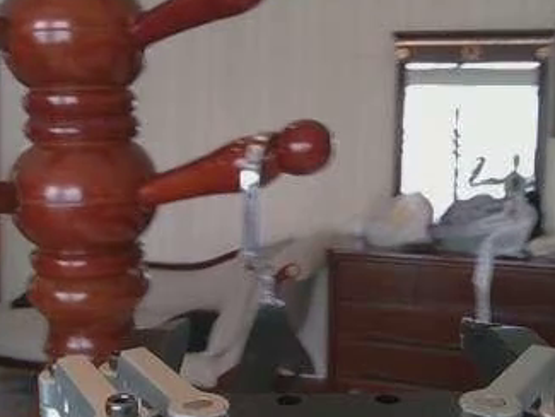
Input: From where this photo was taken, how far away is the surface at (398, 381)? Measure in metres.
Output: 2.980 metres
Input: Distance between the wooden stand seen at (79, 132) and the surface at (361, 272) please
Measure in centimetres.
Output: 268.7 centimetres
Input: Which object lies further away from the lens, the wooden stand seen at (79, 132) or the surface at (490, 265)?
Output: the surface at (490, 265)
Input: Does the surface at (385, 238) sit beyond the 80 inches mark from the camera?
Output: yes
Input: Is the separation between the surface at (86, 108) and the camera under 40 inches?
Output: yes
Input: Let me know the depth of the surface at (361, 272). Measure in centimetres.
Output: 299.7 centimetres
